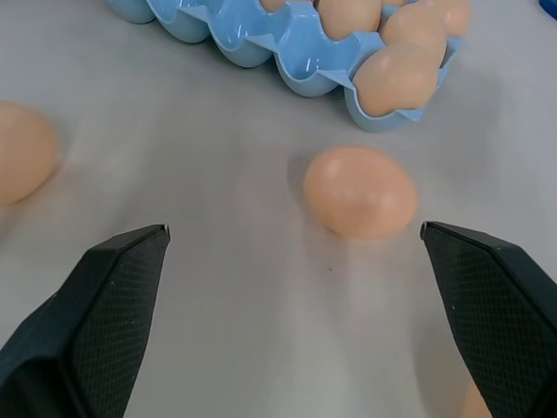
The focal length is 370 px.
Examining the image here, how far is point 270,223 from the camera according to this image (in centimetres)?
17.4

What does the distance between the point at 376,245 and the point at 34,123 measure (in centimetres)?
16.6

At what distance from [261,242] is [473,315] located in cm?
10.3

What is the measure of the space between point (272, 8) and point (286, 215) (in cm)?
15.4

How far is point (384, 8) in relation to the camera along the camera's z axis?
25.3 cm

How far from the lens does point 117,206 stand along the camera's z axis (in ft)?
0.55

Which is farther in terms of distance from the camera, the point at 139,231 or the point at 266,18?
the point at 266,18

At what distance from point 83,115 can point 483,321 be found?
206mm

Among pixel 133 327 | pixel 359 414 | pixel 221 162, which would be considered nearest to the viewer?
pixel 133 327

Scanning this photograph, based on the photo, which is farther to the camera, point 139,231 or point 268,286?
point 268,286

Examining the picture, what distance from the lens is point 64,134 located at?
189 mm

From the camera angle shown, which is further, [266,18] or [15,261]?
[266,18]

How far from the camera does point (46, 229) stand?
15.8 centimetres

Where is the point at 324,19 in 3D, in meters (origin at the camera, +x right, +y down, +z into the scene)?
(0.030, -0.125, 0.241)

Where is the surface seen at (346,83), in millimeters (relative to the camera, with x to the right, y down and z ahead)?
(39, -72, 212)

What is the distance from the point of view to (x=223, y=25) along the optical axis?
0.24 m

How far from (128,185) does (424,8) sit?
0.684 ft

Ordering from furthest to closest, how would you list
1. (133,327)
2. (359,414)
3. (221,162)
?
(221,162)
(359,414)
(133,327)

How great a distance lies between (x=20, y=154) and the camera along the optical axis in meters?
0.15

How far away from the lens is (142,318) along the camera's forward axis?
0.268 ft

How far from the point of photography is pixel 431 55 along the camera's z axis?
0.21m

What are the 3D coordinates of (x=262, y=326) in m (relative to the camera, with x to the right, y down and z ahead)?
(-0.006, 0.046, 0.144)

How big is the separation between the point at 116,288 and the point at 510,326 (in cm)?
7.2
